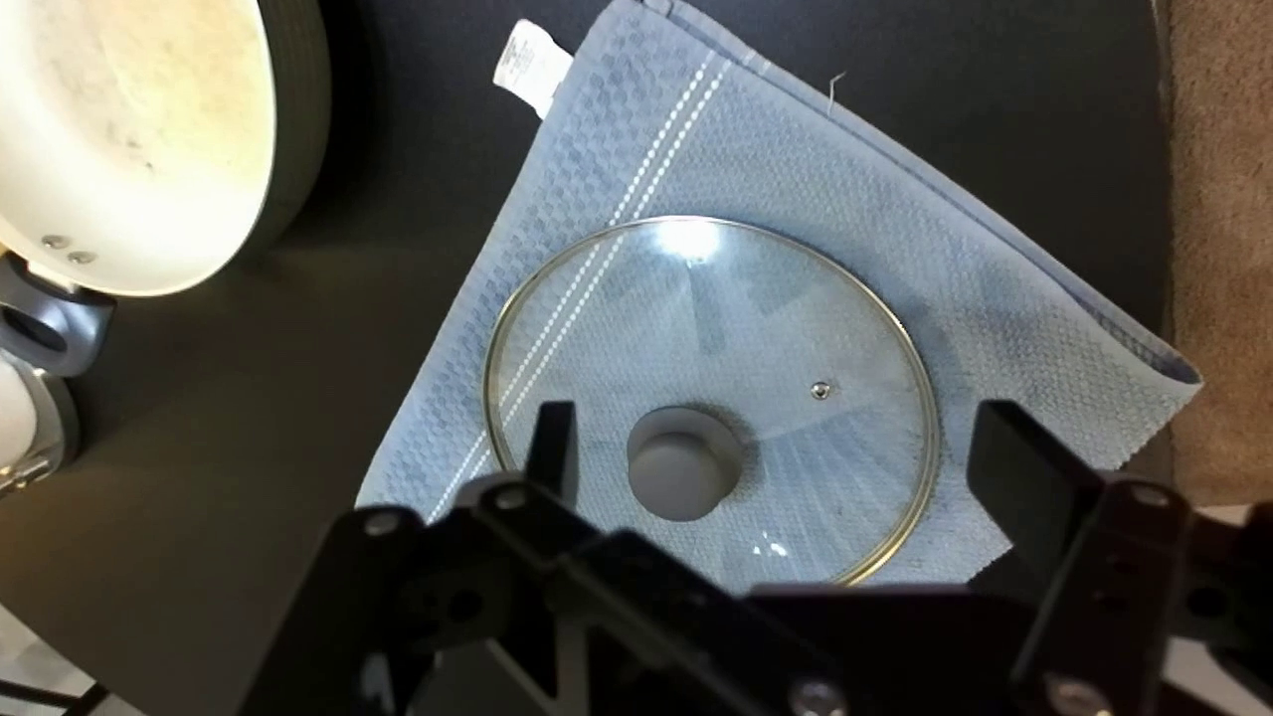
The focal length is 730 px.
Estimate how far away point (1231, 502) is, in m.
1.115
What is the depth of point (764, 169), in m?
0.355
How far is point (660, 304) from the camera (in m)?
0.401
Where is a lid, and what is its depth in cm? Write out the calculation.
Position in the image: (727, 354)
Edge pixels: (513, 297), (929, 494)
Size in pixels = √((929 - 513)² + (494 - 297)²) = 460 px
True size ≈ 25.9 cm
Depth = focal length · true size / size in pixels = 730 · 25.9 / 460 = 41.1 cm
